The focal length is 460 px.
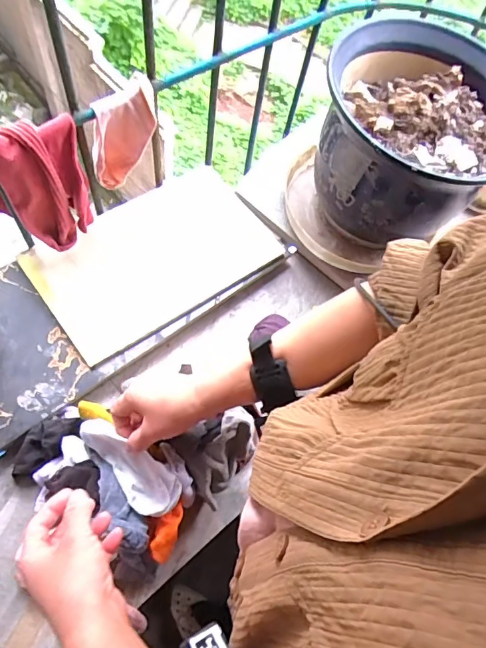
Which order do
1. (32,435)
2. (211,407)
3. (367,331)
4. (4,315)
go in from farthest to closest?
(4,315) → (32,435) → (211,407) → (367,331)

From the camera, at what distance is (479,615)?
146mm

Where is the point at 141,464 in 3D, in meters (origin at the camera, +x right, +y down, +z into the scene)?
(-0.111, 0.154, 0.500)

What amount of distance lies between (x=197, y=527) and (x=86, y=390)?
22.1cm

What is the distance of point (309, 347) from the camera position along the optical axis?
0.414 meters

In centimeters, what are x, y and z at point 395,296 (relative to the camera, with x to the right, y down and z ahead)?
(12.4, -2.2, 37.1)

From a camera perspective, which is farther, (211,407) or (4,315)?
(4,315)

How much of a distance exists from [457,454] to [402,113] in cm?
58.0

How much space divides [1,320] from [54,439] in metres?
0.193

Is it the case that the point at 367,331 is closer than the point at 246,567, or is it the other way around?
the point at 246,567

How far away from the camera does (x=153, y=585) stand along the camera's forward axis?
524 millimetres

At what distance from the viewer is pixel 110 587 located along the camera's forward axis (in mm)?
344

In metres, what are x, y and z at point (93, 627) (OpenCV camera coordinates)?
(-0.102, 0.208, 0.309)

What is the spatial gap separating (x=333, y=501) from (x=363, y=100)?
599 millimetres

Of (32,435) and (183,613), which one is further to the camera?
(183,613)

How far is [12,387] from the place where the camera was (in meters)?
0.576

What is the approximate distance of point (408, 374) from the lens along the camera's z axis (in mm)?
254

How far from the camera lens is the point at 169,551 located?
1.638 ft

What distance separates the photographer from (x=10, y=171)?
0.519 meters

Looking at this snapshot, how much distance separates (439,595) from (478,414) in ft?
0.232

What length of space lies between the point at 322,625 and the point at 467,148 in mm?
645

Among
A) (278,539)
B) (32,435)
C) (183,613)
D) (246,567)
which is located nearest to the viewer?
(278,539)

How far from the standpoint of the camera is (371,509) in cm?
21.3
